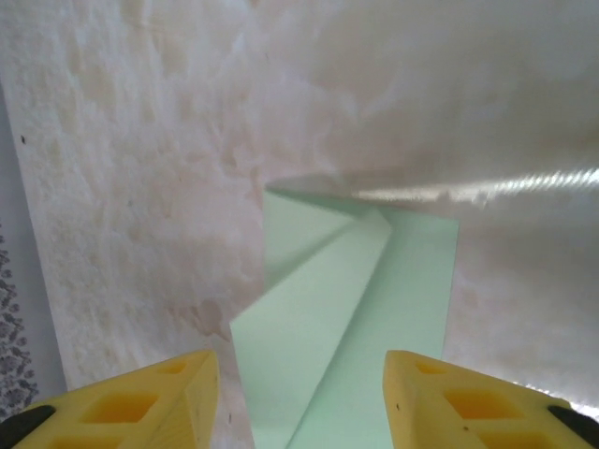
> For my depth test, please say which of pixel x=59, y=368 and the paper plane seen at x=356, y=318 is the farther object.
pixel x=59, y=368
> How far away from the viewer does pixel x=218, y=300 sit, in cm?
23 centimeters
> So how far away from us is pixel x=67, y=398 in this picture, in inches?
3 inches
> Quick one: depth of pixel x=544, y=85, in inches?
4 inches
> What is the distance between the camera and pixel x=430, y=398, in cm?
7 centimeters
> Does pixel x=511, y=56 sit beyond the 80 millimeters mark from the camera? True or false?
true
